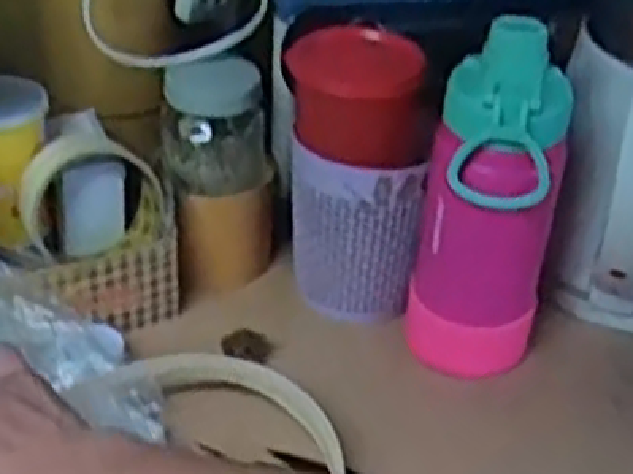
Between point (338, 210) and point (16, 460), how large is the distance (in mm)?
272

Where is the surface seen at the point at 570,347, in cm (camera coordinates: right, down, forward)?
(16.1, 7.1, 69.2)

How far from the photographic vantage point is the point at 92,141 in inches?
26.52

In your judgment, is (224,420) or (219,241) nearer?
(224,420)

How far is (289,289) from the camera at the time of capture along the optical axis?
71.0 centimetres

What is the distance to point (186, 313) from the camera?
2.264ft

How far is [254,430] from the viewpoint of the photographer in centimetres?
60.1

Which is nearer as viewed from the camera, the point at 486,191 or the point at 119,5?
the point at 486,191

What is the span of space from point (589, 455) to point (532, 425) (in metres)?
0.038

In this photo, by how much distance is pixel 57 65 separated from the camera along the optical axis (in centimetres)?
74.7

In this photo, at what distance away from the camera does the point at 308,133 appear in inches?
25.28

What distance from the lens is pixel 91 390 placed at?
1.929 ft

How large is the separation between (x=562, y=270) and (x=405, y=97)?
0.532 feet

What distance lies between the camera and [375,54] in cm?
63.1

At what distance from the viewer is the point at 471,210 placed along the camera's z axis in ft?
1.970

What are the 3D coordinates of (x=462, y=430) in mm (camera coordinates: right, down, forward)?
(89, 118, 662)

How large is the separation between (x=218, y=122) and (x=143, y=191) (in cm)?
7.1

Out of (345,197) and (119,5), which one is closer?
(345,197)

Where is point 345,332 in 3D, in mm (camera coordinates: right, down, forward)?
(18, 60, 682)

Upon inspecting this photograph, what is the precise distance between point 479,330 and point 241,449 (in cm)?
16.3

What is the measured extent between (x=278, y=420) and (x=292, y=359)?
7.6 centimetres
